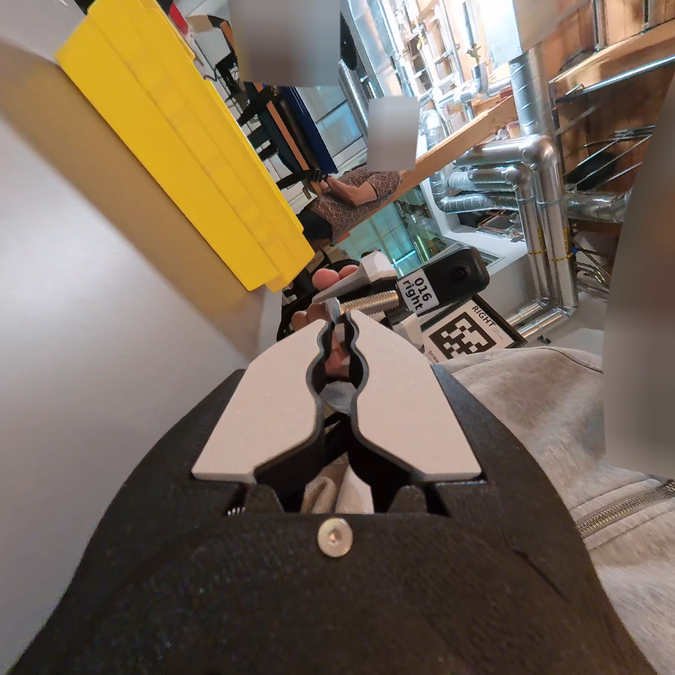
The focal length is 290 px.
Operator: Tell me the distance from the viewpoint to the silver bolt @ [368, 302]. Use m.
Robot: 0.152
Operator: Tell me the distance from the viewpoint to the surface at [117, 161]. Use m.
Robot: 0.268
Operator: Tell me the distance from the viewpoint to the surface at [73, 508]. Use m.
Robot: 0.101
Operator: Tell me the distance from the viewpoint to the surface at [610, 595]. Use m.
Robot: 0.173
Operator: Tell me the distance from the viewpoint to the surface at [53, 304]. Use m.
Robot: 0.136
